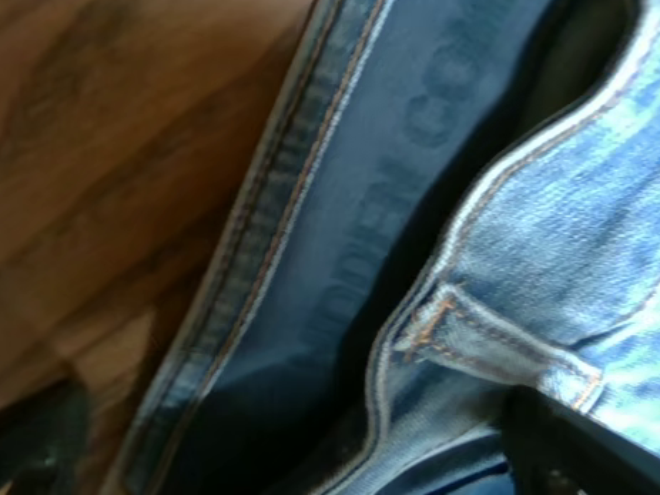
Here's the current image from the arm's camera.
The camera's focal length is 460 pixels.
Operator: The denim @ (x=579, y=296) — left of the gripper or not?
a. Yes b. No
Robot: b
